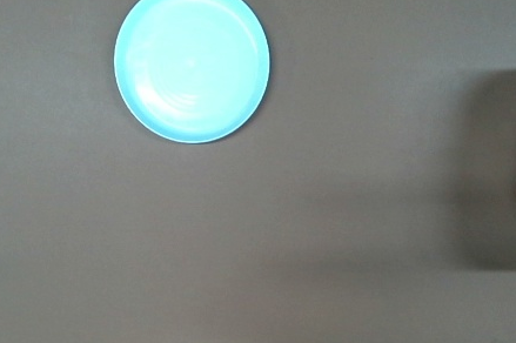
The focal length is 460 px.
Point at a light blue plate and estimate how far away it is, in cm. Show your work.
Location: (193, 52)
Opposite edges: (114, 62), (268, 62)
Apparent size = 268 - 114 = 154 px
Actual size ≈ 18.4 cm
Distance from the camera = focal length · actual size / apparent size = 460 · 18.4 / 154 = 55.0 cm
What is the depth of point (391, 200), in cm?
58.9
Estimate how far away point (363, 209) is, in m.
0.592
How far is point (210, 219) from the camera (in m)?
0.594
